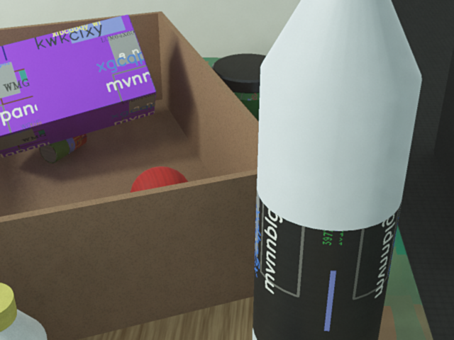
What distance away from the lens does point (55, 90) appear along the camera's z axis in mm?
664

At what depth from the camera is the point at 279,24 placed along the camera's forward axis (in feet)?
3.212

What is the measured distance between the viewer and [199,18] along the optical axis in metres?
0.979

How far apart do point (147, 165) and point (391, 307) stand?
1.026 feet

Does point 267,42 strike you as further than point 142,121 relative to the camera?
Yes

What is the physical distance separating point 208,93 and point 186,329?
0.251 meters

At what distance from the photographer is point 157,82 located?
85.4 centimetres

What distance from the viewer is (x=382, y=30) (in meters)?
0.327

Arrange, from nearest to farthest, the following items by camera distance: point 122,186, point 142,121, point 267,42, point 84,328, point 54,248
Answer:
1. point 54,248
2. point 84,328
3. point 122,186
4. point 142,121
5. point 267,42

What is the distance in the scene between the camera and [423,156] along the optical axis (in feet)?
7.931

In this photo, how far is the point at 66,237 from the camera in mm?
455

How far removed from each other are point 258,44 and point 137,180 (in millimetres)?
467

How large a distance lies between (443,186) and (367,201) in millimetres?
1995

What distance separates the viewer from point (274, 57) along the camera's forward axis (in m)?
0.350

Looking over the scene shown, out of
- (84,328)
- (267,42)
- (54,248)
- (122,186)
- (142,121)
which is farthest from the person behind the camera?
(267,42)

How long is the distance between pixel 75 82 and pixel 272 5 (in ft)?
1.313

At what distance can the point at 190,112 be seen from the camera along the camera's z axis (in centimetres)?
74.3

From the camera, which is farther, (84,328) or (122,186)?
(122,186)

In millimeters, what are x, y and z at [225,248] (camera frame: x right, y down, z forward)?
(-1, 61, 509)

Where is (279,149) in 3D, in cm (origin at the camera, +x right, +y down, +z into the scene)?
(2.9, -1.1, 35.7)

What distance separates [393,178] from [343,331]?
0.355ft

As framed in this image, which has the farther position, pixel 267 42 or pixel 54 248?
pixel 267 42

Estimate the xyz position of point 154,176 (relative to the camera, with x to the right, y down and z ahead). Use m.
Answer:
(-0.065, 0.005, 0.588)
